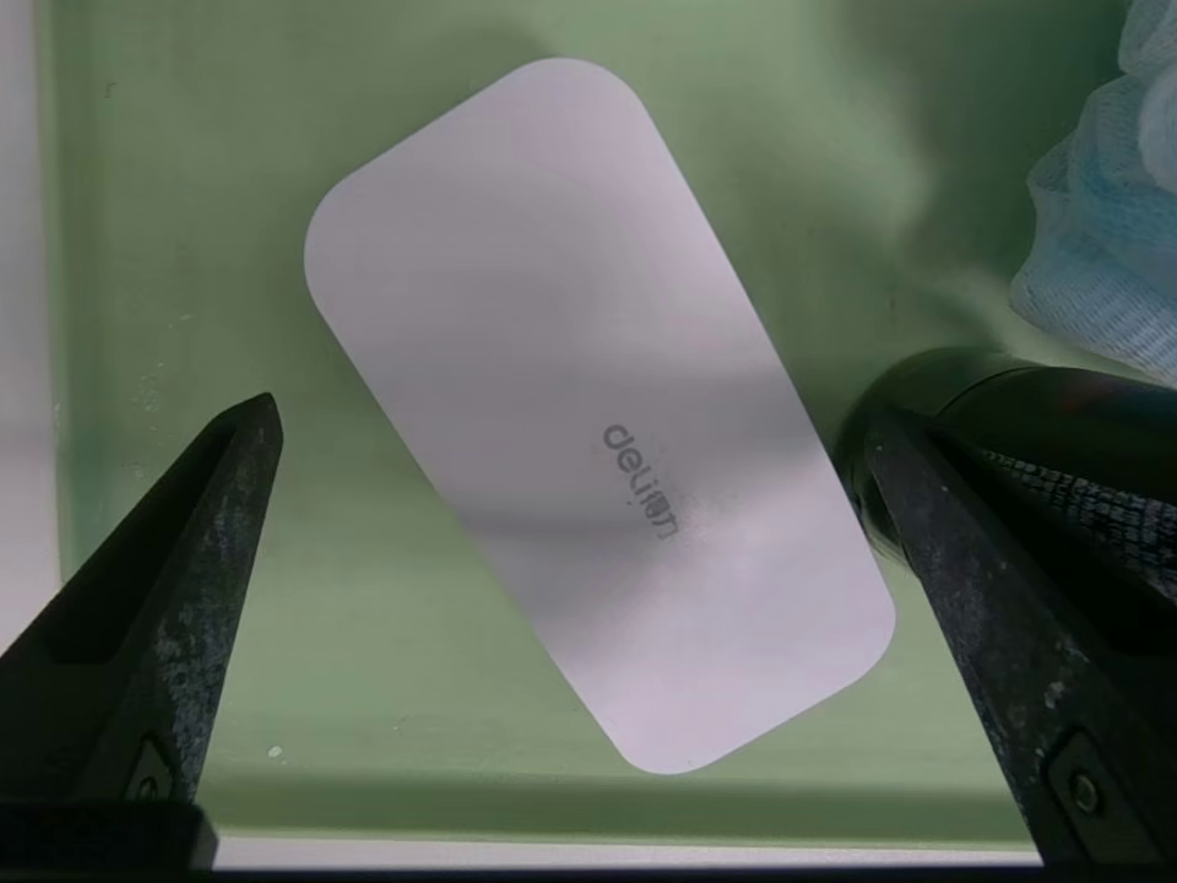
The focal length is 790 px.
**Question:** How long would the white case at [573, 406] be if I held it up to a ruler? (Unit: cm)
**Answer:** About 12.7 centimeters

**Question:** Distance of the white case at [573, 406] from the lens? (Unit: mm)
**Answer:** About 130 millimeters

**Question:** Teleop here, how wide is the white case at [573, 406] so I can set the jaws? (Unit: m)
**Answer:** About 0.060 meters

